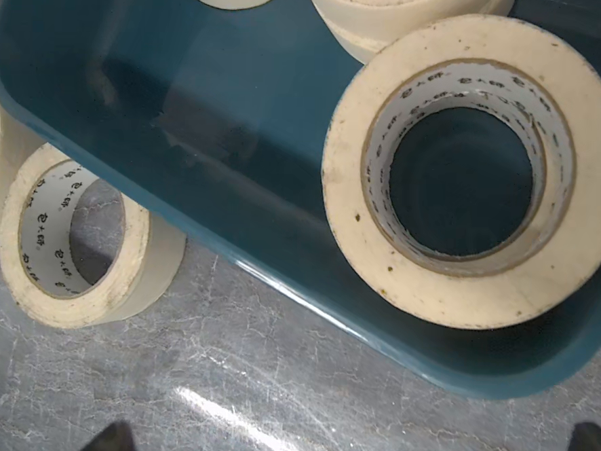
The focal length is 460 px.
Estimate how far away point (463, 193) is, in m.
0.249
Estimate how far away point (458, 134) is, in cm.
25.4
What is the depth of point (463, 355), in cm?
18.2
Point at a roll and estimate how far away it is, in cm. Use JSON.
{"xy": [496, 66], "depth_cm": 18.0}
